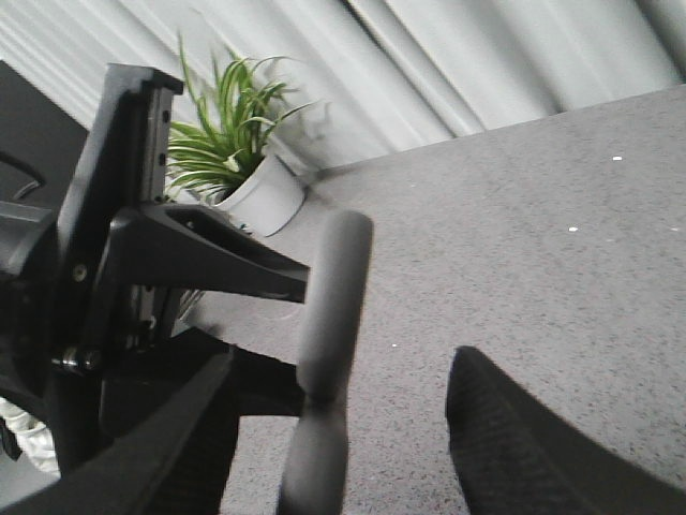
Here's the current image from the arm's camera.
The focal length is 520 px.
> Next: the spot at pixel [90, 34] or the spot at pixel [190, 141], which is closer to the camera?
Going with the spot at pixel [190, 141].
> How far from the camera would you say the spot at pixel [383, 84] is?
Looks like 0.822m.
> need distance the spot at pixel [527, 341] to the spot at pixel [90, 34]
Best guess: 1.233m.
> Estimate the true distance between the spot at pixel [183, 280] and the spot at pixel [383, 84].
They're about 0.707m apart.
